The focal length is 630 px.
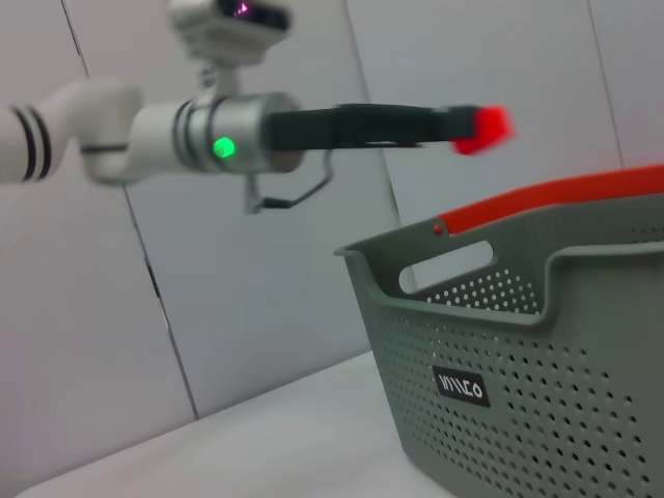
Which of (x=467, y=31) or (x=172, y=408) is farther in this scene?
(x=172, y=408)

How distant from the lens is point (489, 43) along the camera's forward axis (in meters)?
0.699

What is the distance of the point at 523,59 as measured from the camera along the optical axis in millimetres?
663

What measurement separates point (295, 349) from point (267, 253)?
144 millimetres

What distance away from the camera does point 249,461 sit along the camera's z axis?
0.660 meters

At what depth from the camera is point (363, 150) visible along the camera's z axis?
3.092 ft

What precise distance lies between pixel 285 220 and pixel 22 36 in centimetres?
40.0

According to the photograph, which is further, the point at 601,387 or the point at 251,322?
the point at 251,322

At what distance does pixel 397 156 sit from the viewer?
3.013 ft

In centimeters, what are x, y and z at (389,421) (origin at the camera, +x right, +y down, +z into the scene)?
(5.4, 17.7, 65.9)

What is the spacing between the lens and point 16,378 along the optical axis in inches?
30.74

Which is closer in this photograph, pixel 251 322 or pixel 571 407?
pixel 571 407

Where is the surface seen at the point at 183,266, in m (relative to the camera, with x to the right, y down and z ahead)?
(-0.210, 0.019, 0.850)

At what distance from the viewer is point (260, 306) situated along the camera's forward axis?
0.888 metres

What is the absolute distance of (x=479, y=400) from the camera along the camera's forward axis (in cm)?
39.8

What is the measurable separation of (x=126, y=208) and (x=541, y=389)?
63.2 centimetres

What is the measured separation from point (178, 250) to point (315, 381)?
0.846 ft
